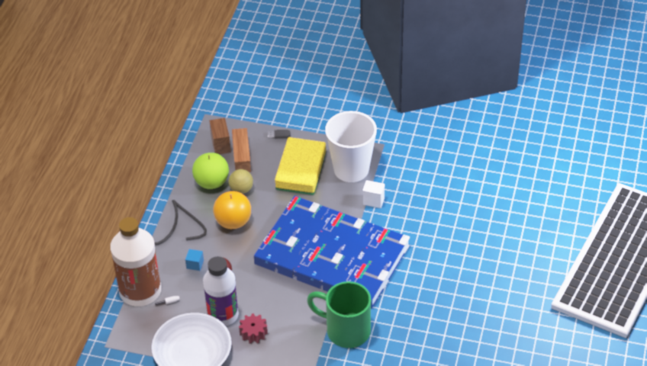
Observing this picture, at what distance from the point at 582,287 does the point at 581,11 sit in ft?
2.327

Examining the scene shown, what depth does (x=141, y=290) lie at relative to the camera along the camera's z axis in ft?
7.934

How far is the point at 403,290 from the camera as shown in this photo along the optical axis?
96.85 inches

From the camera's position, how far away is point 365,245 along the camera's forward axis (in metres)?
2.497

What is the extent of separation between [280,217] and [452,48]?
0.440 metres

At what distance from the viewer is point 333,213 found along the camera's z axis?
2546 millimetres

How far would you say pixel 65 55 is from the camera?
4033 mm

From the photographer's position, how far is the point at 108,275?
138.24 inches

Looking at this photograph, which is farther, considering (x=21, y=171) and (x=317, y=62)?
(x=21, y=171)

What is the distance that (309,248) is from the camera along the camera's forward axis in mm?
2495

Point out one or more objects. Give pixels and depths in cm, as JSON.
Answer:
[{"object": "mug", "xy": [346, 313], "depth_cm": 242.3}, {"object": "bottle", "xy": [135, 264], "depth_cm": 236.7}]

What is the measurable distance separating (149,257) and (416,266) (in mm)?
450

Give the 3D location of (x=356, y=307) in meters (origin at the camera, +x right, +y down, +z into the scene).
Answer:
(0.054, 0.202, 2.409)

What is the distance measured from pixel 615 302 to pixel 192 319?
68.5cm

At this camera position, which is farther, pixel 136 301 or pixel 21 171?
pixel 21 171

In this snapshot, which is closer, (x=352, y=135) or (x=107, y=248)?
(x=352, y=135)

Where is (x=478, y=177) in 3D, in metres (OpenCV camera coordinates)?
(0.274, -0.010, 2.627)

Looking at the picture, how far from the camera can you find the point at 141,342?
2396mm
